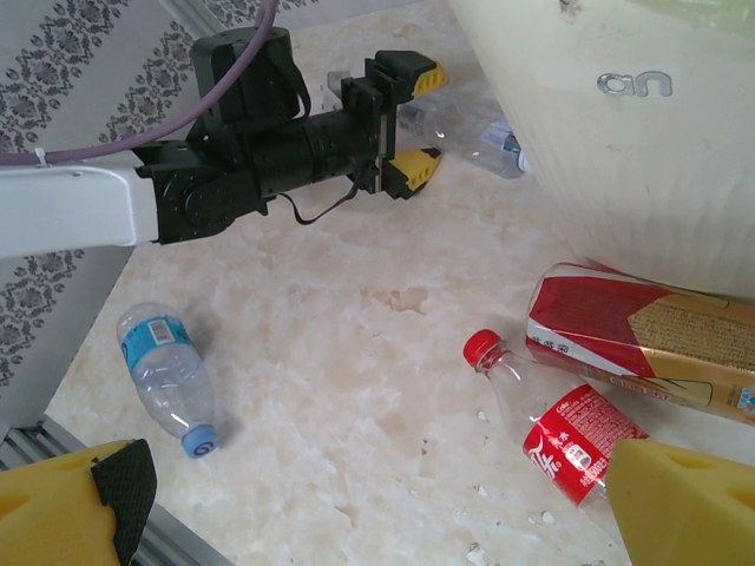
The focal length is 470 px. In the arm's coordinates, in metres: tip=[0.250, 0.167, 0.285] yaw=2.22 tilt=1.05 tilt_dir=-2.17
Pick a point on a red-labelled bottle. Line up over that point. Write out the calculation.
Red-labelled bottle: pixel (568, 427)
Spot straight below the gripper: (580, 522)
Error right in the image ≈ 0.011 m, ignoring height (the point only appears left of the landing spot because of the viewpoint)
Error up in the image ≈ 0.047 m
Image right, in the arm's axes = (cos(yaw), sin(yaw)) = (cos(2.22), sin(2.22)) = (-0.605, 0.797)
Image up, in the arm's axes = (-sin(yaw), cos(yaw)) = (-0.797, -0.605)
Move = error right × image right + error up × image up = 0.011 × (-0.605, 0.797) + 0.047 × (-0.797, -0.605) = (-0.044, -0.020) m
New position = tip + move = (0.250, 0.167) + (-0.044, -0.020) = (0.206, 0.147) m
Length of the move = √((-0.044)² + (-0.020)²) = 0.048 m
Lined up before moving (within 0.02 m)? 0.048 ≥ 0.02, so no
